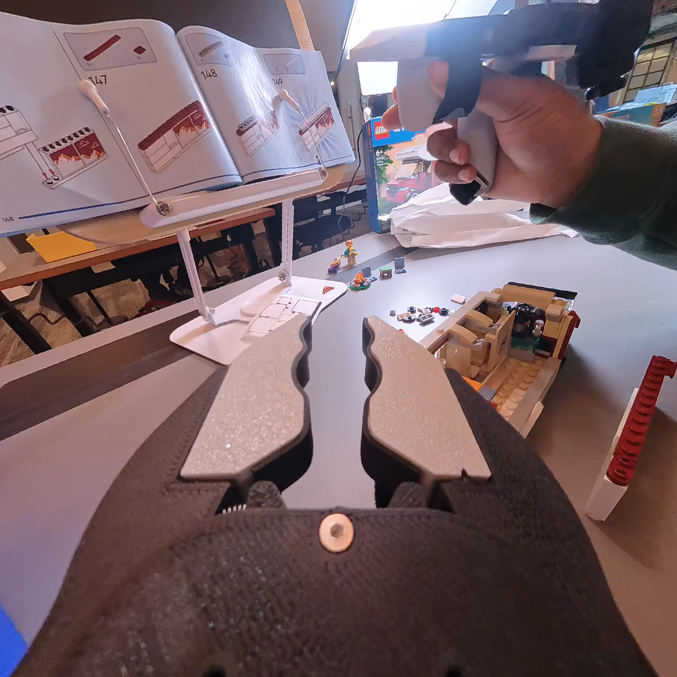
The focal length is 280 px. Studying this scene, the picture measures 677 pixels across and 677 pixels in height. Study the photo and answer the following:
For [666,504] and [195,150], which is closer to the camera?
[666,504]

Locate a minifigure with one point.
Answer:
[351, 252]

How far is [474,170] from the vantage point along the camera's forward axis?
234 mm

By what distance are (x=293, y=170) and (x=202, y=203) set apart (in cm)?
12.4

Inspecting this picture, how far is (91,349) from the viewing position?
0.39 m

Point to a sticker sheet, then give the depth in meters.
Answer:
(282,311), 0.382 meters

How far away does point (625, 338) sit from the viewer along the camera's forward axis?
0.837 feet

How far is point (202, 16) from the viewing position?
0.872 feet

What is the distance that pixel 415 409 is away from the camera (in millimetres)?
79

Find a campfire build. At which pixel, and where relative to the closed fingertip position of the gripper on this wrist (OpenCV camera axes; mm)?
[360,282], offset (34, -76, 287)

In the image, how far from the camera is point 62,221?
20.5 cm

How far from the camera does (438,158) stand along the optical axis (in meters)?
0.25

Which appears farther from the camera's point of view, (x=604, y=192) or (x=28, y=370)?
(x=28, y=370)

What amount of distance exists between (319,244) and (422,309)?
6.906 ft

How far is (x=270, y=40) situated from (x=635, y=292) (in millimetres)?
489

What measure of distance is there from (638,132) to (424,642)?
1.015ft

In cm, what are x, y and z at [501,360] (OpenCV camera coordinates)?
(12.5, 1.7, 21.8)

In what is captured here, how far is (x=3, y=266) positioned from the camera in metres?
3.09

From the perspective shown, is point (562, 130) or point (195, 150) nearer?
point (562, 130)

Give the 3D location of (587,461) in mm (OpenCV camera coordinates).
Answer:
(150, 74, 171)

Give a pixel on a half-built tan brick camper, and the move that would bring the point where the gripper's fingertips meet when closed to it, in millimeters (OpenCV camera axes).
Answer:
(505, 340), offset (123, 11, 63)
